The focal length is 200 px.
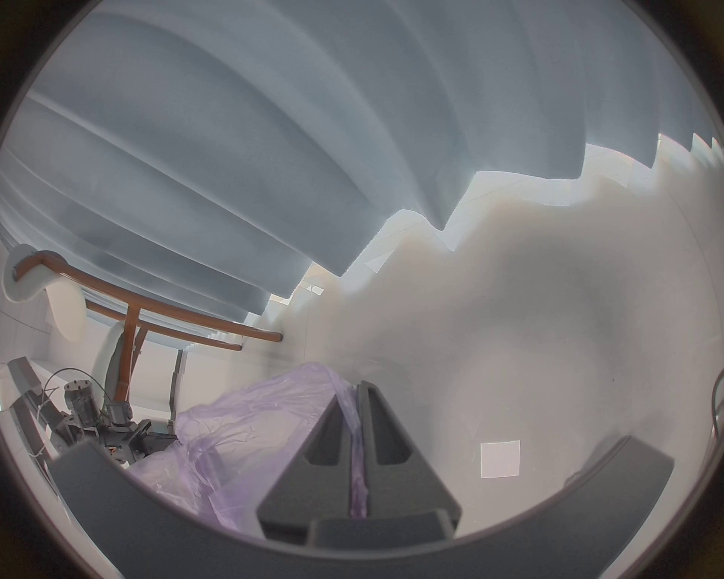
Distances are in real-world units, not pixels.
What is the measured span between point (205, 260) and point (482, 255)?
1.637 feet

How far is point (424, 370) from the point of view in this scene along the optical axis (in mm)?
255

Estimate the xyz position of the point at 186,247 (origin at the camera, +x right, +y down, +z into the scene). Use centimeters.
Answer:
(-34.2, -8.4, 29.7)

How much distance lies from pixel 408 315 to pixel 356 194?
0.703 feet

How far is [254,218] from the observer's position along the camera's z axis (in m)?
0.25

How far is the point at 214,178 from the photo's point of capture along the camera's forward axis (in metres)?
0.19

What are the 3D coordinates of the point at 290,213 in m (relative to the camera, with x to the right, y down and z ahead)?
(-0.106, -0.114, 0.272)

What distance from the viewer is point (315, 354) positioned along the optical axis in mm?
404

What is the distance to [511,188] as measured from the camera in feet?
0.81

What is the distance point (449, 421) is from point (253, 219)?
38.2 cm

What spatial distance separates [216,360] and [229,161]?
1089mm

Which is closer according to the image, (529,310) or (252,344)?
(529,310)

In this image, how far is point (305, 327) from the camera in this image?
0.46m

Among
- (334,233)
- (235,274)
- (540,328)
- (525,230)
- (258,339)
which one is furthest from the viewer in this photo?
(258,339)

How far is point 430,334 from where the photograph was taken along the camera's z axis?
0.879 feet

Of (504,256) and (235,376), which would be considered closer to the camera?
(504,256)

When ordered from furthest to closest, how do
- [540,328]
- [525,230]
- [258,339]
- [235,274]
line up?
1. [258,339]
2. [235,274]
3. [525,230]
4. [540,328]

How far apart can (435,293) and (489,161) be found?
22.7 centimetres

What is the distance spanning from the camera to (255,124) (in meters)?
0.18

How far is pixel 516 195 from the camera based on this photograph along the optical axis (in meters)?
0.24

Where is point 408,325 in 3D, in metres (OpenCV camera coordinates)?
(0.073, 0.055, 0.294)

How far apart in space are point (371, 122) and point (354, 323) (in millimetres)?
310

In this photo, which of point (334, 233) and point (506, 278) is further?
point (334, 233)
